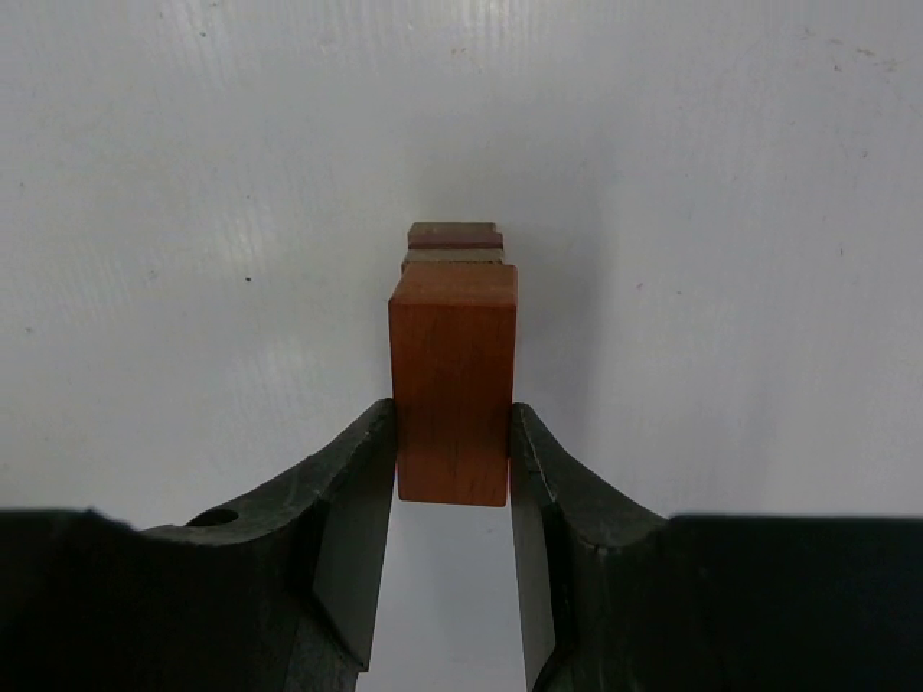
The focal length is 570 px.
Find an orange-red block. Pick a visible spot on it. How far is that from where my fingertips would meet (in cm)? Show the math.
Where the fingertips would meet: pixel (452, 414), depth ≈ 14.9 cm
Orange-red block: pixel (453, 378), depth ≈ 14.3 cm
Forward = object depth - fingertip depth = 14.3 - 14.9 = -0.6 cm
Right of the fingertips ≈ 0.1 cm
Down from the fingertips ≈ -1.0 cm
Distance = sqrt(forward^2 + right^2 + down^2) = sqrt((-0.6)^2 + 0.1^2 + (-1.0)^2) = 1.2 cm
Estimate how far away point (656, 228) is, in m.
0.20
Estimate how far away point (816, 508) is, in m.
0.25
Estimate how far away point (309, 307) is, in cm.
21.8
